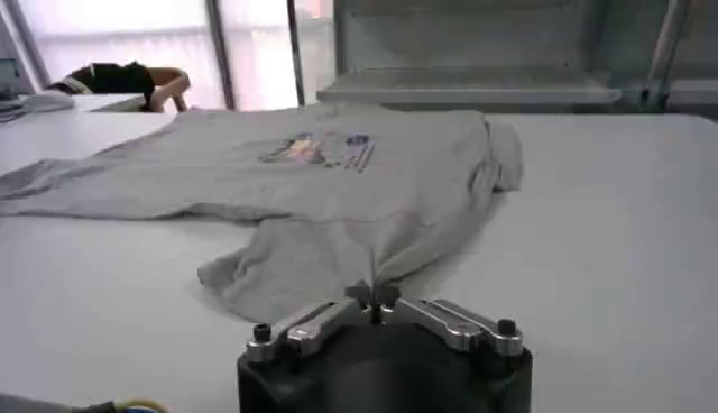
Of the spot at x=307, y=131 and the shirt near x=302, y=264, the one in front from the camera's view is the shirt near x=302, y=264.
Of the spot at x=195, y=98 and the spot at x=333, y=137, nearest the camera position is the spot at x=333, y=137.
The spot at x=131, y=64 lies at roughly 1832 millimeters from the camera.
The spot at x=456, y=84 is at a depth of 1189 millimeters.
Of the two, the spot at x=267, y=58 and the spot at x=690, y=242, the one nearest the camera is the spot at x=690, y=242.
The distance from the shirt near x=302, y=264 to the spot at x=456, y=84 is 1077 millimeters.
